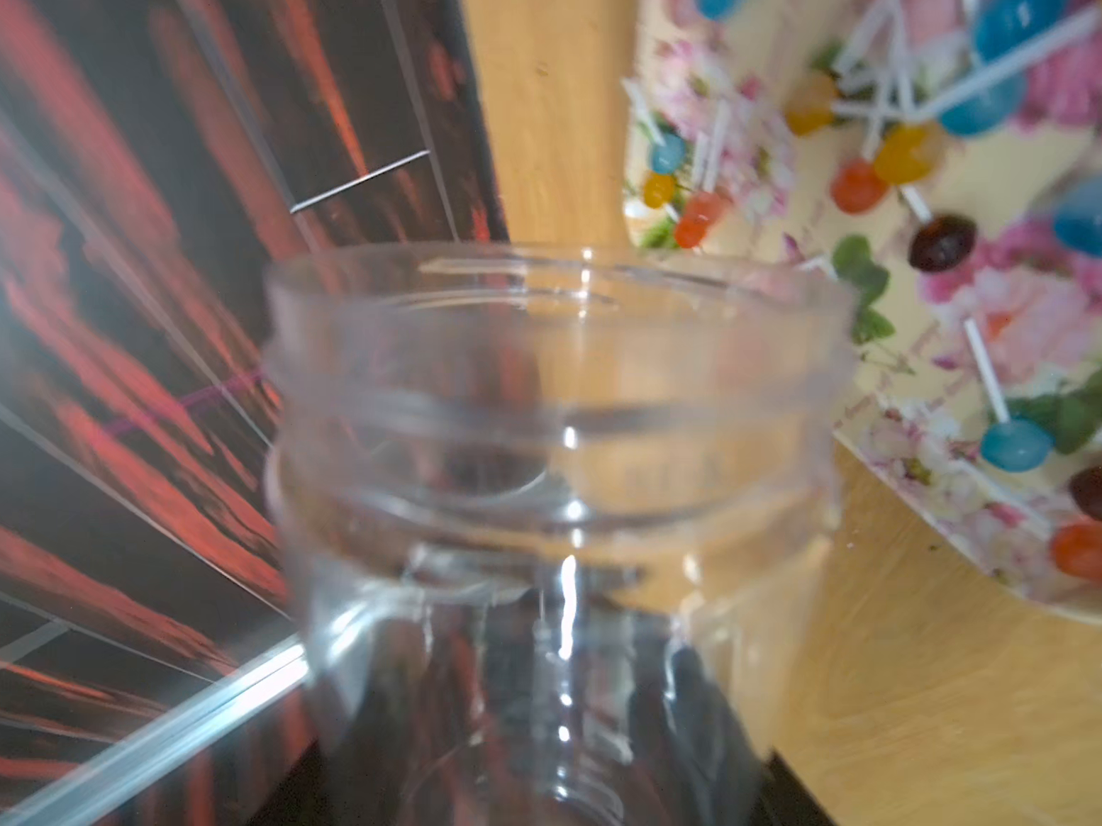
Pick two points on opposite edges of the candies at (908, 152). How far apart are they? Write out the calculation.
Real span ≈ 1.4 cm
Opposite edges: (888, 135), (931, 172)
Span in pixels = √((931 − 888)² + (172 − 135)²) = 57 px
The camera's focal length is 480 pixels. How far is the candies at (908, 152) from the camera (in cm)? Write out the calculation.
Depth = focal length × real span ÷ span in pixels = 480 × 1.4 ÷ 57 = 11.8 cm
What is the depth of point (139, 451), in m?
0.377
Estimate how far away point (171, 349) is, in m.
0.347
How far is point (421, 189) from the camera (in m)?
0.360
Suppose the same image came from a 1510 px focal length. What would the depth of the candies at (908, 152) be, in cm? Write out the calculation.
Depth = focal length × real span ÷ span in pixels = 1510 × 1.4 ÷ 57 = 37.1 cm
